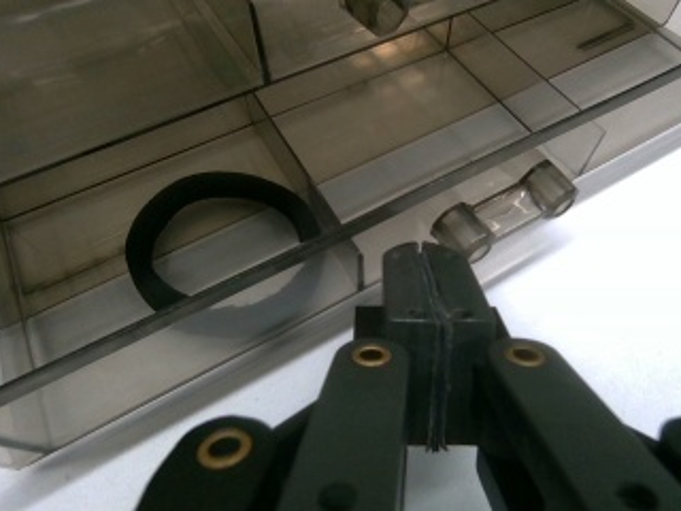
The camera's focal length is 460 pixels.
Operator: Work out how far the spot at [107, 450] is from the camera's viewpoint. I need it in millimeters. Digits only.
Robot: 103
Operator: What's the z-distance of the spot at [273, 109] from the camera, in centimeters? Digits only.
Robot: 15.2
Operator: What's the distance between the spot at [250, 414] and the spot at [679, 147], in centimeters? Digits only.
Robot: 15.2
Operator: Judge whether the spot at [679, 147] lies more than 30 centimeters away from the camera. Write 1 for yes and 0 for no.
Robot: 0
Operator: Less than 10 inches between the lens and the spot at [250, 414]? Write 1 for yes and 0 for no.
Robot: 1
